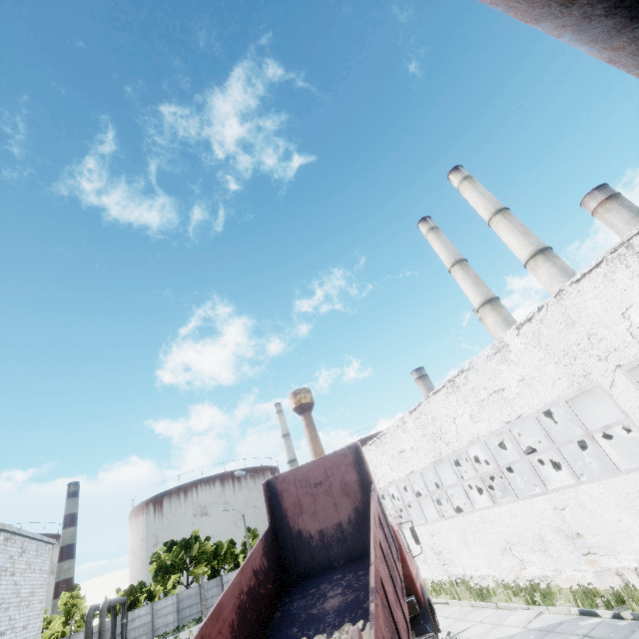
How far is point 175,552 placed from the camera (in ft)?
149

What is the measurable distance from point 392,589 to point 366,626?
2.86 ft

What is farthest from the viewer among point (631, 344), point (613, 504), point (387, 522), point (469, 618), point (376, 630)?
point (469, 618)

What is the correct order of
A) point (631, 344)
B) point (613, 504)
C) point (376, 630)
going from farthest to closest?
point (613, 504), point (631, 344), point (376, 630)

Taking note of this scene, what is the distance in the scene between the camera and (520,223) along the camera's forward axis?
31.4 metres

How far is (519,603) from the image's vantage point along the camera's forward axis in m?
11.2

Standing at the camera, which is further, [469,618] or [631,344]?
[469,618]

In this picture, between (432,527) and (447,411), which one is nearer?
(447,411)

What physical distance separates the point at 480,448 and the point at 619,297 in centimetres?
2768

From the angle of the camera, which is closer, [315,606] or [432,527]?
[315,606]

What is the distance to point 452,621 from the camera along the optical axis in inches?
466

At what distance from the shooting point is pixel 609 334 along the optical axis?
9.37 meters

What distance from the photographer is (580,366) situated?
33.1ft

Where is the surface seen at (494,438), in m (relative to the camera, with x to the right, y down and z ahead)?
(18.22, 12.41, 33.22)

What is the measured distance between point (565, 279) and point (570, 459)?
682 inches

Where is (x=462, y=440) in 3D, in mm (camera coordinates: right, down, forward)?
(6530, 5529, 14562)

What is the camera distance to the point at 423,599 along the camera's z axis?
8609 millimetres

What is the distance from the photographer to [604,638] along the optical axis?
7637 millimetres

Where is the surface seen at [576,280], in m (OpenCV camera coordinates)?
(8.07, -1.24, 10.02)

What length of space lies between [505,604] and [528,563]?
6.19 ft

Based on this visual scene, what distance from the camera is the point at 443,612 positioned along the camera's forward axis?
1300 cm

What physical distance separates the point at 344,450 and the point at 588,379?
310 inches

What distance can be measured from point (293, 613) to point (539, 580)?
10521 millimetres
